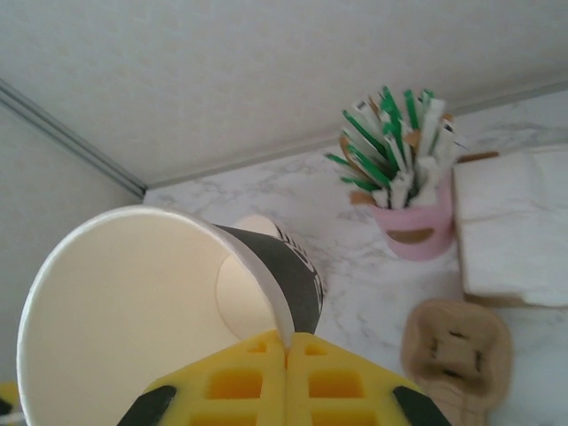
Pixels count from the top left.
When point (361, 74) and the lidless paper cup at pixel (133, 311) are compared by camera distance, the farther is point (361, 74).
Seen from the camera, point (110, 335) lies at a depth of 12.9 centimetres.
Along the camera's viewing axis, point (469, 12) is 48.2 centimetres out.
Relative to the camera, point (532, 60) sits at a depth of 53.9 centimetres.
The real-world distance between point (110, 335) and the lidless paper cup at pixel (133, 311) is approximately 1.2 centimetres.
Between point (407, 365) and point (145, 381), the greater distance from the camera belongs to point (407, 365).
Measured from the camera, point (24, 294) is 70.8 centimetres away.
